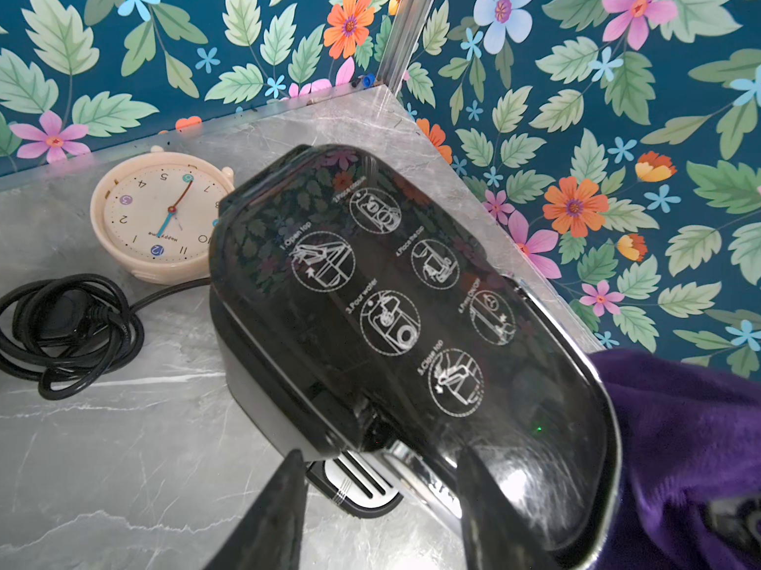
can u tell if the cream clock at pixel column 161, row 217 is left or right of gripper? left
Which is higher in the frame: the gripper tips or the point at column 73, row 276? the point at column 73, row 276
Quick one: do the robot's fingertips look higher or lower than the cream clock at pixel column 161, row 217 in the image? lower
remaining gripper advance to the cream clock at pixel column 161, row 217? 24.7 cm
